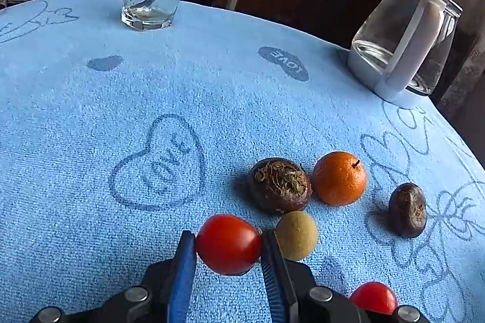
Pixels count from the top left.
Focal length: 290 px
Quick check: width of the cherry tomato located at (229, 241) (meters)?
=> roughly 0.027m
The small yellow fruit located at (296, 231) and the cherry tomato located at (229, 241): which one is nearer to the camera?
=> The cherry tomato is nearer.
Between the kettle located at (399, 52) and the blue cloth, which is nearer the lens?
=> It looks like the blue cloth is nearer.
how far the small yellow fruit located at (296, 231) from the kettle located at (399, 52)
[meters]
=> approx 0.299m
